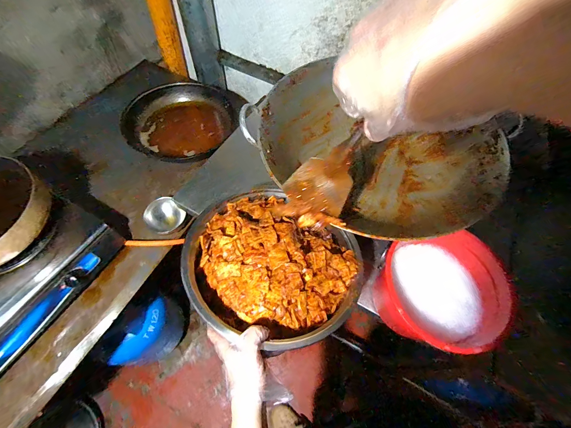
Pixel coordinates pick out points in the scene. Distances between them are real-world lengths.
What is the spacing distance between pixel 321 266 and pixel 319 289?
0.147 ft

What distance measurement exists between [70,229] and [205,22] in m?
0.806

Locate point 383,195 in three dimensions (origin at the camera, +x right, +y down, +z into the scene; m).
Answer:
(0.224, -0.043, 0.609)

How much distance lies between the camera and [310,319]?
1.556 ft

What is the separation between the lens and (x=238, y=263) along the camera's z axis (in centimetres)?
45.9

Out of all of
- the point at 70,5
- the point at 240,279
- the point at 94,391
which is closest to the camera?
the point at 240,279

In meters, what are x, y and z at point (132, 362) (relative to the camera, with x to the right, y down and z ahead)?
(-0.532, 0.519, 0.964)

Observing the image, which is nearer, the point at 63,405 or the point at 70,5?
the point at 70,5

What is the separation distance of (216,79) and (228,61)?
92 millimetres

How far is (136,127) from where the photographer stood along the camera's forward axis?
36.15 inches

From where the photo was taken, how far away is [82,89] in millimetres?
996

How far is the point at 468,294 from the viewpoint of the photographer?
52.1 centimetres

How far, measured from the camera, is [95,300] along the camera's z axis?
28.30 inches

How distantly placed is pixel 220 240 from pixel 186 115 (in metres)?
0.643

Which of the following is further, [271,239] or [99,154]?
[99,154]

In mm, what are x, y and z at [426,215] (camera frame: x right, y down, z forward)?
(292, 2, 547)

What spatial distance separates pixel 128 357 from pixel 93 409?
1.351 feet

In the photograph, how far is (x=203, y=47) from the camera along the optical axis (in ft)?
3.368

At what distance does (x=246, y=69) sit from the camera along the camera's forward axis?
1078mm

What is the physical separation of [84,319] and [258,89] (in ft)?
3.201

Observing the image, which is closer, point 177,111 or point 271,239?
point 271,239

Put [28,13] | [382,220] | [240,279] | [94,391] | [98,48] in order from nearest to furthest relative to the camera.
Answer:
[240,279]
[382,220]
[28,13]
[98,48]
[94,391]

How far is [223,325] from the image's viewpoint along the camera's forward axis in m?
0.402
